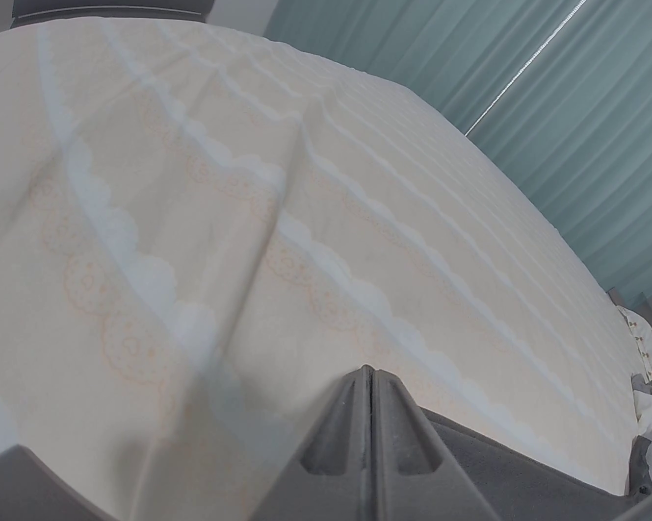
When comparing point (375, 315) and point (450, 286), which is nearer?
point (375, 315)

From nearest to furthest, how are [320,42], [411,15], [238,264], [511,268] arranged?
[238,264]
[511,268]
[411,15]
[320,42]

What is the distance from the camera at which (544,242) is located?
45.3 cm

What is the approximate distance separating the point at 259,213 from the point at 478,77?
1421 millimetres

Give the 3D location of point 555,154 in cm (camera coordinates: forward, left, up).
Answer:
(86.9, -111.1, 52.6)

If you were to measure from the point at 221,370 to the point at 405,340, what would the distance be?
8.7 centimetres

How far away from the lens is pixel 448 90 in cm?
104.4

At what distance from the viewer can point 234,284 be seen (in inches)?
3.98

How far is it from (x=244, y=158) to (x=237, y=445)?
0.476 feet

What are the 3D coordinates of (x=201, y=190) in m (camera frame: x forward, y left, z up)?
(0.121, 0.063, 0.034)

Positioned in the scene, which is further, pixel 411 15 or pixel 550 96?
pixel 411 15

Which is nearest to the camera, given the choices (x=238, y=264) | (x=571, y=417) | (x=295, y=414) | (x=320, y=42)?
(x=295, y=414)

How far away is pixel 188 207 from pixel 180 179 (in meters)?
0.020

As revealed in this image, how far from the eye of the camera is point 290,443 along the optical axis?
0.077 metres

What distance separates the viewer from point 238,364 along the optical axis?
0.086 meters

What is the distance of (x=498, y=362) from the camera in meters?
0.143

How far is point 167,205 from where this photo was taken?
108 millimetres

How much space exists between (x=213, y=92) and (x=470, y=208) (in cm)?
31.0

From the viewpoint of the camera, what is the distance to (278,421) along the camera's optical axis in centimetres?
8.0

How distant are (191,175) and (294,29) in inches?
79.29

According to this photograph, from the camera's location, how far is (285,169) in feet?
0.517

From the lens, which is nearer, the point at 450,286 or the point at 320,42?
the point at 450,286

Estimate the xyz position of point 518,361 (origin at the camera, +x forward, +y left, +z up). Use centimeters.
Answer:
(15.4, -14.4, -8.1)
